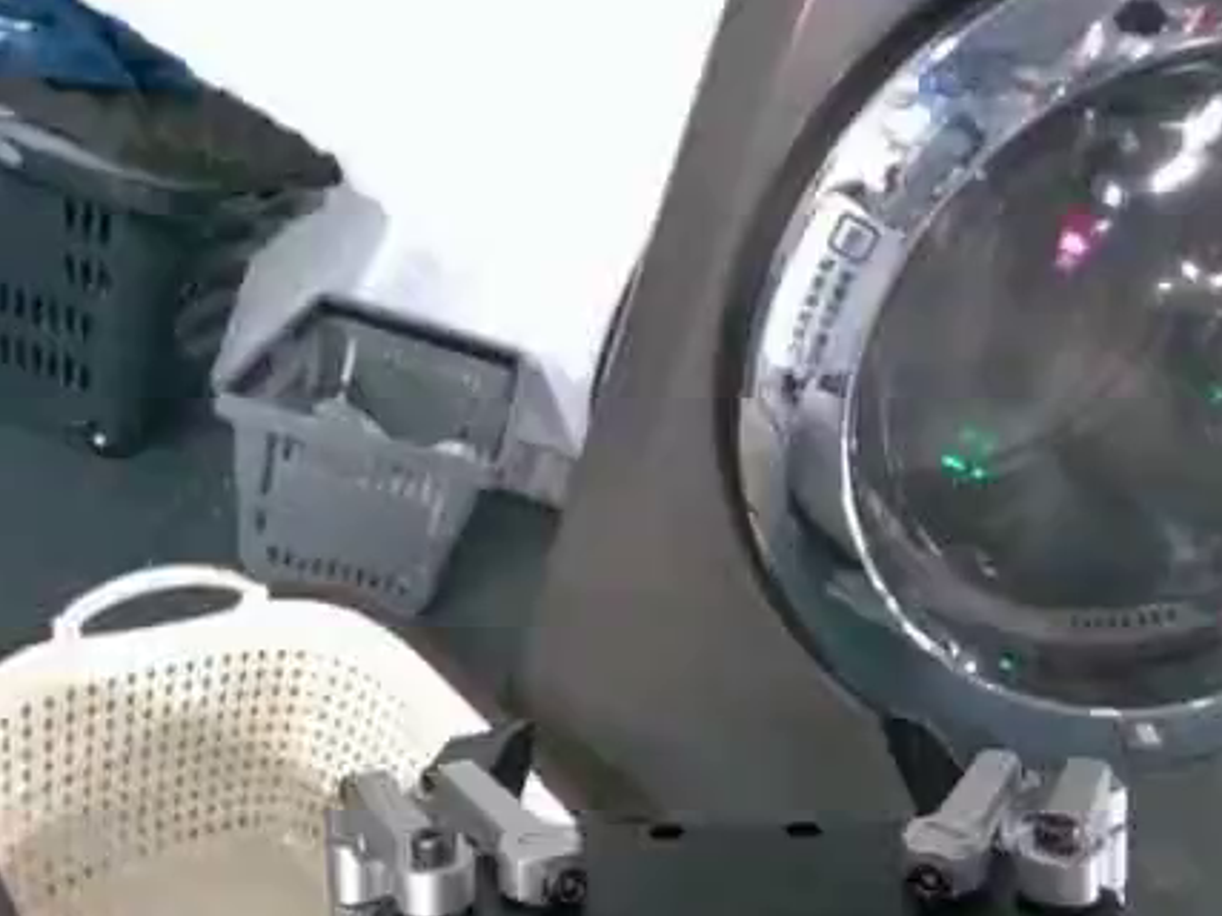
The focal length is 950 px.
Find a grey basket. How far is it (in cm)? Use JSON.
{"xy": [427, 382], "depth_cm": 125.9}
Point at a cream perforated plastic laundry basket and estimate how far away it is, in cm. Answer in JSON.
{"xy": [153, 748], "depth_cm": 64.0}
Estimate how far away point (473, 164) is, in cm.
118.5
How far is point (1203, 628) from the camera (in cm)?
67.8
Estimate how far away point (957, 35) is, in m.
0.50
